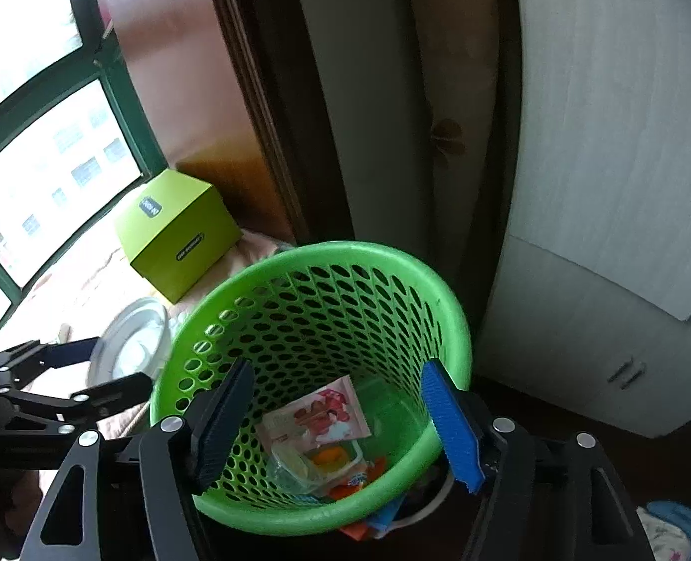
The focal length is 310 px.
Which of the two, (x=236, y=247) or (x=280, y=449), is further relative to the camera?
(x=236, y=247)

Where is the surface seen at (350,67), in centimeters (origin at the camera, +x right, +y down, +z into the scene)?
(0.7, -26.0, 30.9)

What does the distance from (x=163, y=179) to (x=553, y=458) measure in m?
0.55

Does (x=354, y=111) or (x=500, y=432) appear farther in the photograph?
(x=354, y=111)

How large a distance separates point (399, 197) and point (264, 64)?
36.2cm

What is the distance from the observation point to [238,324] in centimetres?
33.1

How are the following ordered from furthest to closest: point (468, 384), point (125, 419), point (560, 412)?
point (560, 412)
point (125, 419)
point (468, 384)

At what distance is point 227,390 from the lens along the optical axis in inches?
3.58

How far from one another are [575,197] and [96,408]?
499 mm

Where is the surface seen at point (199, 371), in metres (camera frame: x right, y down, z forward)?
(-0.151, 0.094, 0.283)

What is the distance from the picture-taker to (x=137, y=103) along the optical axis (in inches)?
25.31

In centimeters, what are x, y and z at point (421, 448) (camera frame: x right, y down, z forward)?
(4.2, 9.1, 14.5)

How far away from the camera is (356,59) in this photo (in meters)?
0.31

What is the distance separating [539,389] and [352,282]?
2.070 ft

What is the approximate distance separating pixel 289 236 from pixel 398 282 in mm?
156

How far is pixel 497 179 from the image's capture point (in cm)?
53.7

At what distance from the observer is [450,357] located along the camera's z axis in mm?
185

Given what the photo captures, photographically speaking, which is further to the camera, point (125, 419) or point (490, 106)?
point (490, 106)

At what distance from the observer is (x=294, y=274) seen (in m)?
0.34

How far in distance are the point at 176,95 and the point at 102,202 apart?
2.277ft

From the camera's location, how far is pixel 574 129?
0.824 feet

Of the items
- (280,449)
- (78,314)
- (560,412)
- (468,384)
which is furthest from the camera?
(560,412)

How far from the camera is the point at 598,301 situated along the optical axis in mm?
373
